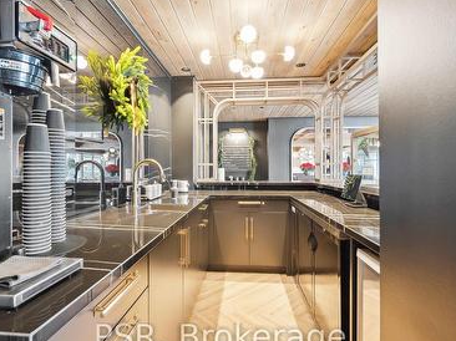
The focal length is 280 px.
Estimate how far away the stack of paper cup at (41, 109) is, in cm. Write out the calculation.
Opposite edges: (44, 91), (38, 123)
Real size ≈ 12.7 cm
Apparent size = √((44 - 38)² + (123 - 91)²) = 33 px
Distance = focal length · real size / apparent size = 280 · 12.7 / 33 = 107.8 cm
